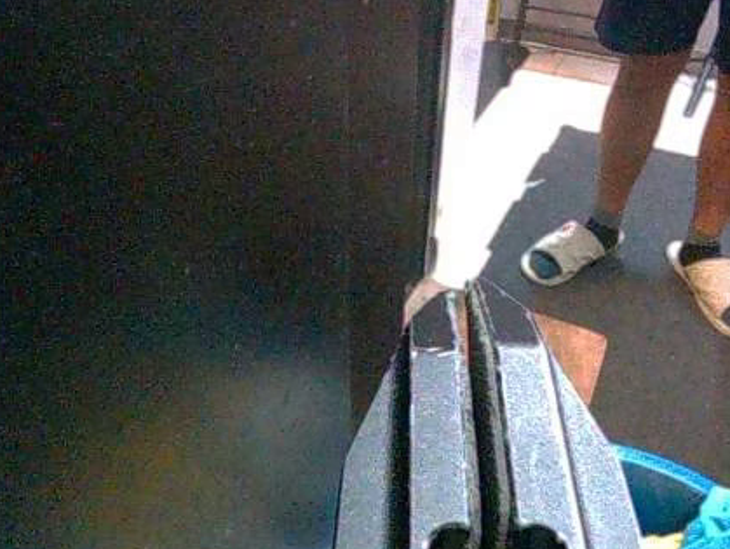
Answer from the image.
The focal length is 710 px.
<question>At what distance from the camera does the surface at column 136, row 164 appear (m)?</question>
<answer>0.176 meters.</answer>
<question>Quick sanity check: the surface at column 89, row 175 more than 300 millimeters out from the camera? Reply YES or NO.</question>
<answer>NO.</answer>
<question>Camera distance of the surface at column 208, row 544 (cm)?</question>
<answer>28.3 centimeters.</answer>
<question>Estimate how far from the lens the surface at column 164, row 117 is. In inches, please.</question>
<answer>7.2 inches.</answer>
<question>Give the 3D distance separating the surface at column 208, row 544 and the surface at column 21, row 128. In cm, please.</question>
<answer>19.6 centimeters.</answer>
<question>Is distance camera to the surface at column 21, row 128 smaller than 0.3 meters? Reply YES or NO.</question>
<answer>YES.</answer>
